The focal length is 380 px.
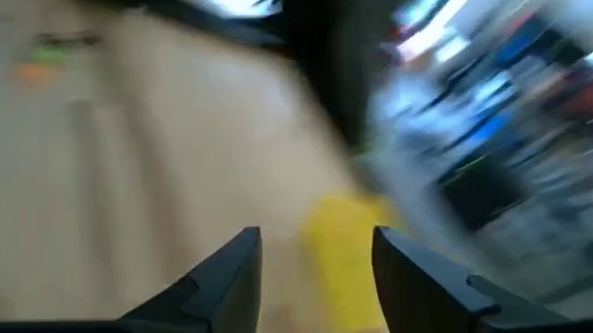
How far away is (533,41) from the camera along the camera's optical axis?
9.864ft

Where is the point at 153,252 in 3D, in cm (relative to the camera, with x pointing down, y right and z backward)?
(7.4, -12.3, -31.9)

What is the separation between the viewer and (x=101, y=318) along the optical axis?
259mm

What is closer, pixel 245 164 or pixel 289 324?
pixel 289 324

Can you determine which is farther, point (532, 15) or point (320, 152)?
point (532, 15)

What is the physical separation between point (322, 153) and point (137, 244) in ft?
1.210

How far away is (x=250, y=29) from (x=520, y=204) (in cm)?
281.4

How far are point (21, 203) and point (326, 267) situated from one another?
274 mm

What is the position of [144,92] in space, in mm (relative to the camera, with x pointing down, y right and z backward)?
(-90, -185, -456)

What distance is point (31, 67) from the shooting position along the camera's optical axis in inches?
14.68

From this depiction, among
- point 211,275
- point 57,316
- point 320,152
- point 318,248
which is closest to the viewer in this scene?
point 211,275

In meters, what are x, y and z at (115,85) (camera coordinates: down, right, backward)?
(-0.094, -0.210, -0.434)

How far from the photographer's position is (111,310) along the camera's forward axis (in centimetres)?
26.7

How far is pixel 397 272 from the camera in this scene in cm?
8.7

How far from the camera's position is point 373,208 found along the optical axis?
1.563 feet

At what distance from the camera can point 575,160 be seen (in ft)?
9.127

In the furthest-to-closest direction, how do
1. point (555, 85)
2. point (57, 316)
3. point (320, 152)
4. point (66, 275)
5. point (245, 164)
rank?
point (555, 85), point (320, 152), point (245, 164), point (66, 275), point (57, 316)

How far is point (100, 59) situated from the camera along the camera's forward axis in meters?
0.447

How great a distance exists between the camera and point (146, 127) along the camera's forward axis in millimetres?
418

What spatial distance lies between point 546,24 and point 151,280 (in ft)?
11.715

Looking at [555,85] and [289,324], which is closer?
[289,324]

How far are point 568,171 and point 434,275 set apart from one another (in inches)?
132.09

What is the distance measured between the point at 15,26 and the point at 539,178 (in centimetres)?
330.2
